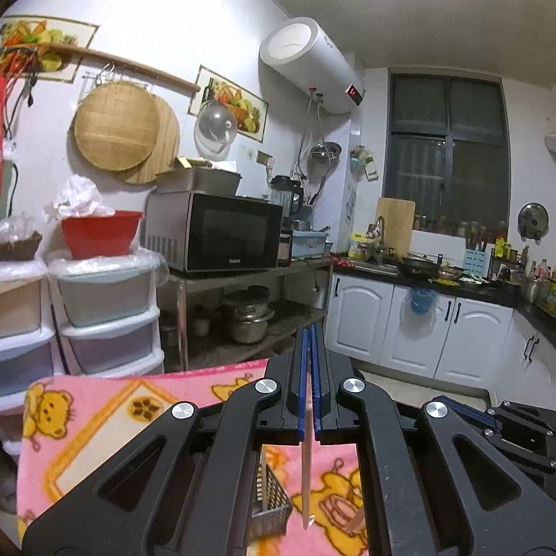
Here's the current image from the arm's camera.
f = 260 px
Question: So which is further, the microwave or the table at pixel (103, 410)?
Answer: the microwave

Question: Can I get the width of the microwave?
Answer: 267 millimeters

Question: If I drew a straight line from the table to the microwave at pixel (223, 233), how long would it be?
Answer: 664 millimeters

